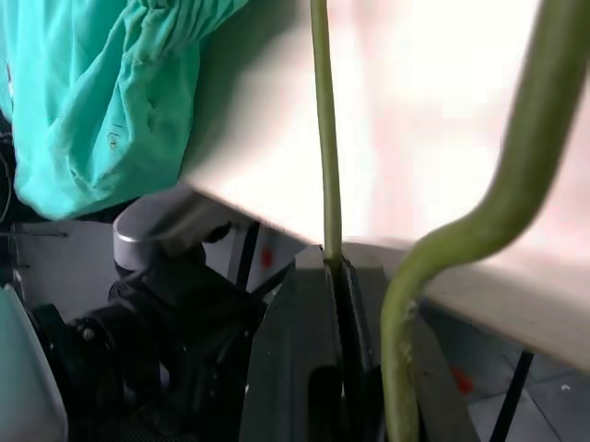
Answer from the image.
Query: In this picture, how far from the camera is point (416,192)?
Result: roughly 4.0 inches
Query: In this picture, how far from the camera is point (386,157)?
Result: roughly 4.2 inches
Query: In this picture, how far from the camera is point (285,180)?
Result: roughly 5.4 inches
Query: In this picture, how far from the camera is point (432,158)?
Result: roughly 3.9 inches
